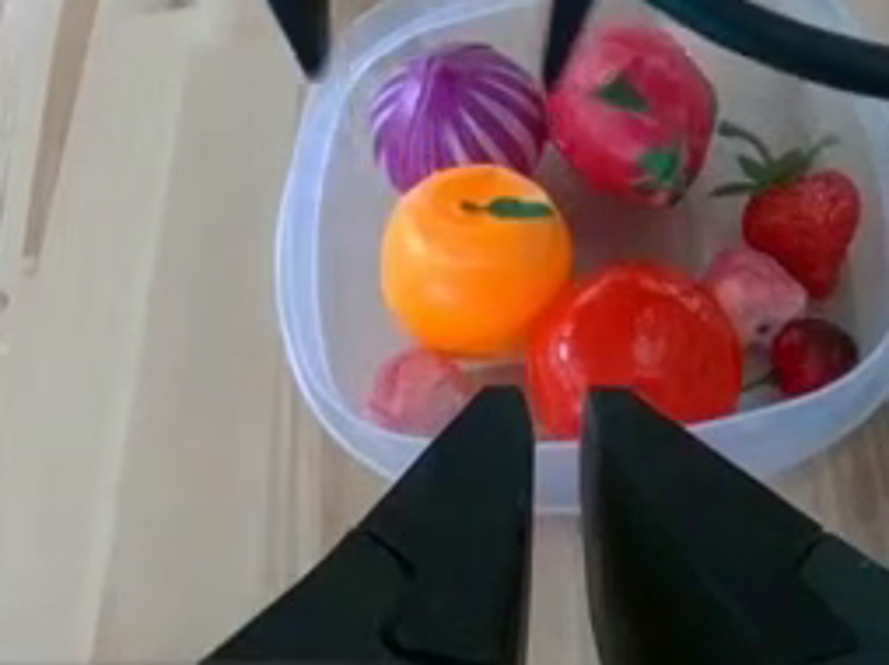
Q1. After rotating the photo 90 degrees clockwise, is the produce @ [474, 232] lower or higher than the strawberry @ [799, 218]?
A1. higher

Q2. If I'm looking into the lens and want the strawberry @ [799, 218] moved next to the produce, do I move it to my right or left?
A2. right

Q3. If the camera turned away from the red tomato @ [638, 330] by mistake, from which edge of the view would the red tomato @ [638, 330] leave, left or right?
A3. right

